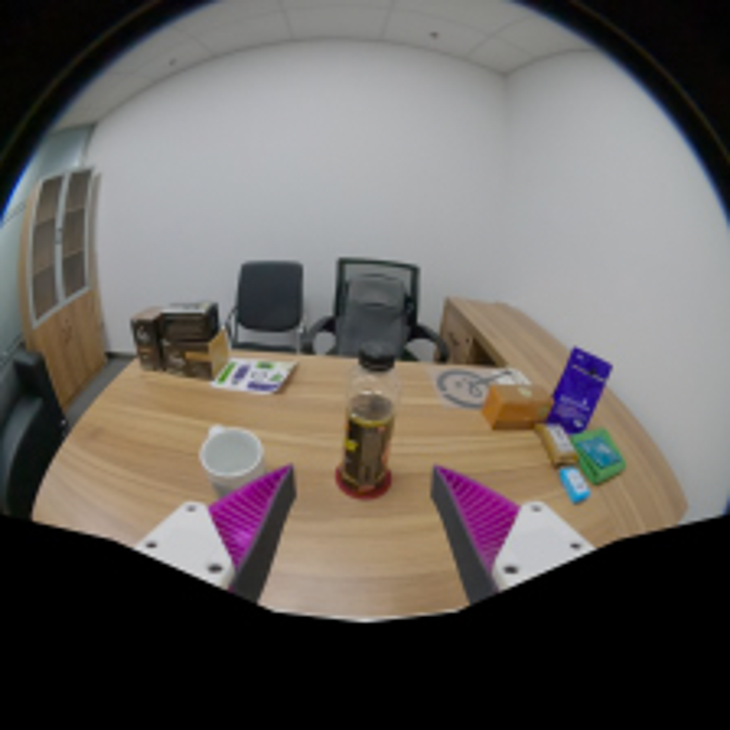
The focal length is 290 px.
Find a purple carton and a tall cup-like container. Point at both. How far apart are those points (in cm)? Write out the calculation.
Purple carton: at (575, 395), depth ≈ 53.5 cm
Tall cup-like container: at (373, 386), depth ≈ 31.6 cm
Offset across the image ≈ 48.8 cm
Depth offset = 53.5 - 31.6 = 21.9 cm
Straight-line distance = sqrt(offset across the image^2 + depth offset^2) = sqrt(48.8^2 + 21.9^2) = 53.5 cm
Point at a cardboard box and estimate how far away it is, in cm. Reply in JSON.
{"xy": [506, 405], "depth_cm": 52.4}
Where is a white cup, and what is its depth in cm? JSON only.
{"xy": [233, 461], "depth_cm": 37.9}
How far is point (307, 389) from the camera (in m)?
0.628
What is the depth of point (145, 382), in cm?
55.4
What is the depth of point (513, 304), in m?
1.550
